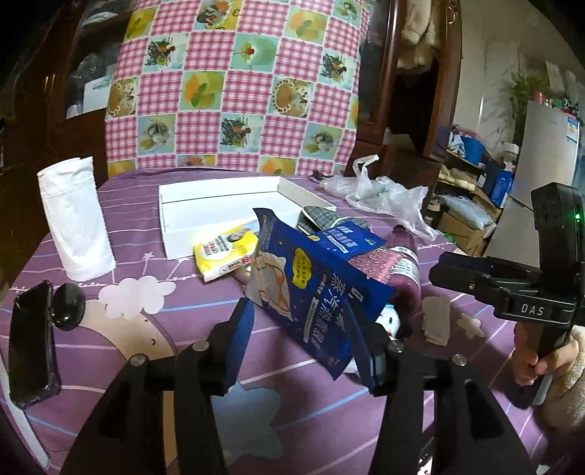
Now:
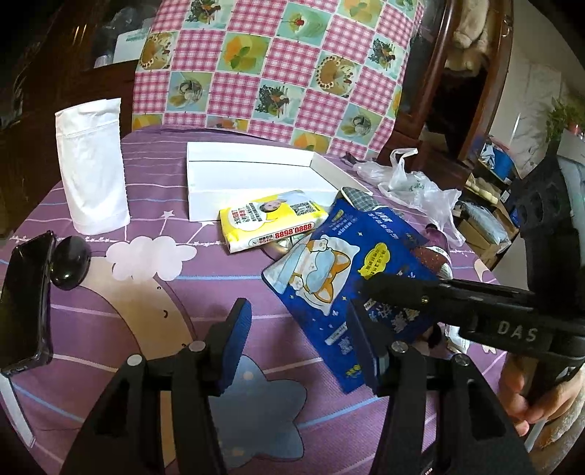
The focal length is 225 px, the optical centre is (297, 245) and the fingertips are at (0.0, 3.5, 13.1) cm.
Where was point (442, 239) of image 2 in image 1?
[408, 238]
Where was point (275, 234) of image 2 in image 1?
[242, 259]
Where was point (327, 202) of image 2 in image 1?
[293, 223]
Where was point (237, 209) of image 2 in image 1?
[207, 243]
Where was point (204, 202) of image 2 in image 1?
[178, 240]
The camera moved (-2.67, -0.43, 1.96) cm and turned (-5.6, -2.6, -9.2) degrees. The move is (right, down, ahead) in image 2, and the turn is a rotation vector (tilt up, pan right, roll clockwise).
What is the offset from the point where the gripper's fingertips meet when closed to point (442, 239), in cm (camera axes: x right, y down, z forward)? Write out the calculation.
In image 1: (408, 238)
Lens distortion: too large to triangulate
Estimated depth ≈ 24.5 cm
Right of the camera ≈ 18.6 cm
Down from the camera ≈ -0.7 cm
From the fingertips = (right, down, depth) - fingertips = (18.6, -0.7, 24.5) - (0.0, 3.5, 13.1) = (18.6, -4.2, 11.4) cm
Between the fingers? no
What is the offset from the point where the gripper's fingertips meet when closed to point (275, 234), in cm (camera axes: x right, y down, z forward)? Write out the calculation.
In image 1: (242, 259)
Lens distortion: too large to triangulate
Estimated depth ≈ 20.1 cm
Right of the camera = (x - centre x) * depth / focal length = (275 - 297) * 20.1 / 225 = -2.0 cm
Down from the camera = (y - centre y) * depth / focal length = (234 - 245) * 20.1 / 225 = -1.0 cm
From the fingertips = (right, down, depth) - fingertips = (-2.0, -1.0, 20.1) - (0.0, 3.5, 13.1) = (-2.0, -4.5, 7.0) cm
Between the fingers? no
